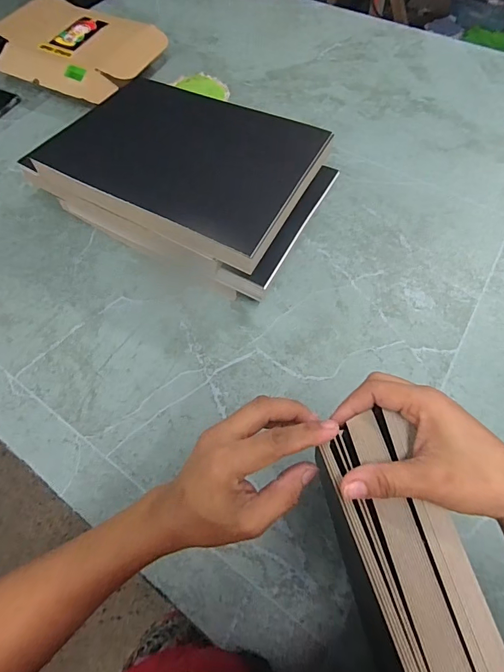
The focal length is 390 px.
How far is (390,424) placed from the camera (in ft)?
0.920

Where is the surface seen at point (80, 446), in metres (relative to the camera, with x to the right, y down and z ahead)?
(-0.229, 0.142, 0.557)

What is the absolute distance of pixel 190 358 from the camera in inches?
23.09

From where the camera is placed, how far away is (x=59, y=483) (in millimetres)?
543

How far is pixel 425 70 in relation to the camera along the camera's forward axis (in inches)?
33.12

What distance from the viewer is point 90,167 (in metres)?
0.568

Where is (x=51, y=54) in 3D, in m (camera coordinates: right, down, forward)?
(-0.465, -0.650, 0.820)

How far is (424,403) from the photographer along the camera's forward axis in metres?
0.260

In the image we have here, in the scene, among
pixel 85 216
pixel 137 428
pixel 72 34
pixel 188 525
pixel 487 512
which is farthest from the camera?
pixel 72 34

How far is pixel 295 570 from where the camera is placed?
19.17 inches

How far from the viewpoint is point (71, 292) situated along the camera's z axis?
2.135 ft

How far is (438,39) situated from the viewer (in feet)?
2.953

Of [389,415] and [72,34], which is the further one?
[72,34]

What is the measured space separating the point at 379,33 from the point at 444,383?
917 mm

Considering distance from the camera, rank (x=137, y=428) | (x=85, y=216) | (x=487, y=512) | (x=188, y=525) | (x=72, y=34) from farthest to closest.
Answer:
(x=72, y=34) > (x=85, y=216) > (x=137, y=428) > (x=188, y=525) > (x=487, y=512)

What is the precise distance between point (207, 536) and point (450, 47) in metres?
1.186

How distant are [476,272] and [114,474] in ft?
1.987

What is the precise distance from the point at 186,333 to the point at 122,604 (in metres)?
1.123

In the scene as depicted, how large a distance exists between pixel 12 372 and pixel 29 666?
0.398 meters

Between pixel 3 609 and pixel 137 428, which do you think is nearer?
pixel 3 609

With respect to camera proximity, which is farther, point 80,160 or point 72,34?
point 72,34

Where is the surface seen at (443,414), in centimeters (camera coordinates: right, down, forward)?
(12.1, 4.7, 25.5)

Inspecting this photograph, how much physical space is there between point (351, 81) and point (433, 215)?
1.376 ft
